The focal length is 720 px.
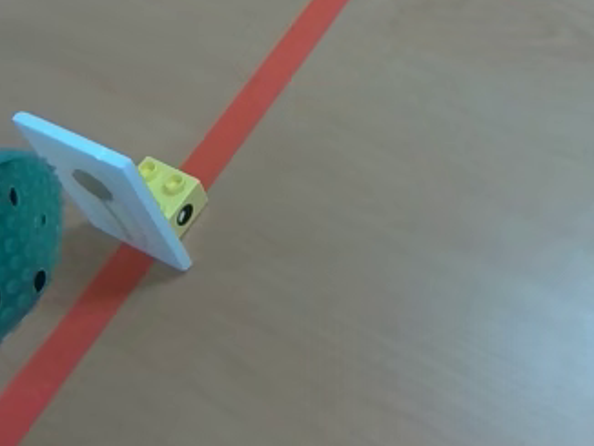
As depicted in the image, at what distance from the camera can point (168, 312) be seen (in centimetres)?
35.0

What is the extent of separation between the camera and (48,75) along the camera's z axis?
42.4cm

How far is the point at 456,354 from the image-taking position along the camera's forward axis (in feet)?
1.06

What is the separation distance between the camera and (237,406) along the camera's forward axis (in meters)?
0.33

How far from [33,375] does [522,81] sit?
28.4 centimetres

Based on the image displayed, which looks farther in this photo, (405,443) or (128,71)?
(128,71)

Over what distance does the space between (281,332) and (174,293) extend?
5.5 centimetres

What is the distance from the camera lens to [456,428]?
1.011ft

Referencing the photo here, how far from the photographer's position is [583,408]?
30.3 centimetres

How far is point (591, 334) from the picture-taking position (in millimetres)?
317

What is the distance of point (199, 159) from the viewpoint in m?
0.39

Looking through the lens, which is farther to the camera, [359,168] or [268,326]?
[359,168]

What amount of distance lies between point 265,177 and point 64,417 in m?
0.14

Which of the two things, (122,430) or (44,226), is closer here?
(44,226)

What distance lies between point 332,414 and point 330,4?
0.24 metres

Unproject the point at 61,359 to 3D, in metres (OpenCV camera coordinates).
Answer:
(-0.104, 0.060, 0.346)

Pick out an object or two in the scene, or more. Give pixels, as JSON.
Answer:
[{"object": "small yellow block", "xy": [166, 190]}]

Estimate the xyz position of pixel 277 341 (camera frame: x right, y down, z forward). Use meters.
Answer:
(-0.008, 0.054, 0.336)
